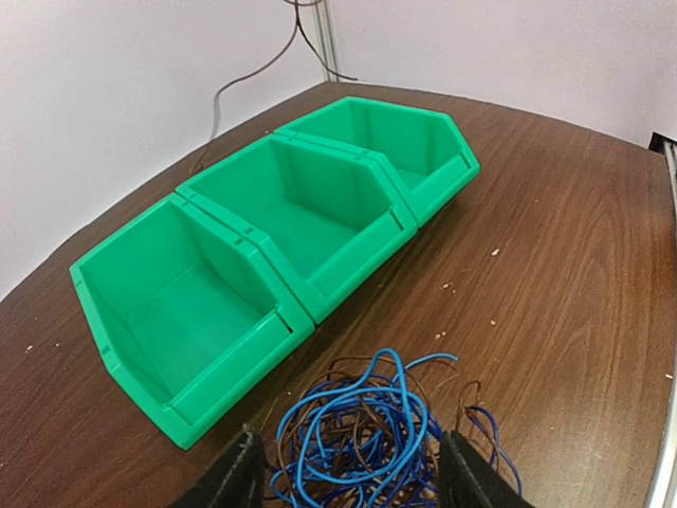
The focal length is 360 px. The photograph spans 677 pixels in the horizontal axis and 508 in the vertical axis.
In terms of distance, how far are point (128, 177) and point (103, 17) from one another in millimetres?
271

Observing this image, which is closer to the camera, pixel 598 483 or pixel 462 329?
pixel 598 483

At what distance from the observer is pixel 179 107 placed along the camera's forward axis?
0.54 metres

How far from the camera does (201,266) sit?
332mm

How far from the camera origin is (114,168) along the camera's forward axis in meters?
0.48

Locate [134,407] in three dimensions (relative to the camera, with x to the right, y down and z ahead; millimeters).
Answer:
(-167, 113, 232)

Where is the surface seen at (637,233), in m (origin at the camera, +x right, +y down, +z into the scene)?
(0.301, -0.033, 0.285)

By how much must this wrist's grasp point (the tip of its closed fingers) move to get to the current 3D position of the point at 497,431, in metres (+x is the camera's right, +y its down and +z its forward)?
(0.092, 0.050, 0.097)

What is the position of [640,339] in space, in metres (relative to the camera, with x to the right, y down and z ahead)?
(0.228, 0.058, 0.208)

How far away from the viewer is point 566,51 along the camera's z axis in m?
0.43

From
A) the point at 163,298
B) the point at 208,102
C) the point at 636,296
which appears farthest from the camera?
the point at 208,102

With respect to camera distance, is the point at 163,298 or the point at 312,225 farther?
the point at 312,225

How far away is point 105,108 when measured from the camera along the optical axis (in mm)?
433

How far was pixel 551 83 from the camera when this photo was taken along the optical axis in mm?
479

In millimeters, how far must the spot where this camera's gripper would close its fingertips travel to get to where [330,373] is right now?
148

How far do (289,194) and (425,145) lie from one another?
158mm

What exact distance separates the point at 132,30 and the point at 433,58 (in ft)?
1.76

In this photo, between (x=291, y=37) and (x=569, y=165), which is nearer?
(x=569, y=165)

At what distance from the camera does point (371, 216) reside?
306mm

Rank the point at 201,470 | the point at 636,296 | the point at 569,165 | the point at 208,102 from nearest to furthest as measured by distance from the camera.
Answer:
1. the point at 201,470
2. the point at 636,296
3. the point at 569,165
4. the point at 208,102

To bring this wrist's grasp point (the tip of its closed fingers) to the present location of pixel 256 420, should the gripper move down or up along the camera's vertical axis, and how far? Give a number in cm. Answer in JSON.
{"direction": "down", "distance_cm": 5.2}

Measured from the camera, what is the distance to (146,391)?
0.580 feet

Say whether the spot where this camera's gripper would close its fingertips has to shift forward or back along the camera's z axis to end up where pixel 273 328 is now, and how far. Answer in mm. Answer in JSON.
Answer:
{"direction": "forward", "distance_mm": 129}

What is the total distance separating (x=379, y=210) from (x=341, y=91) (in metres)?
0.49

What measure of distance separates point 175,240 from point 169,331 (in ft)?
0.28

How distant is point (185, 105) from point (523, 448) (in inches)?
26.09

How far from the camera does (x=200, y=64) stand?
20.86 inches
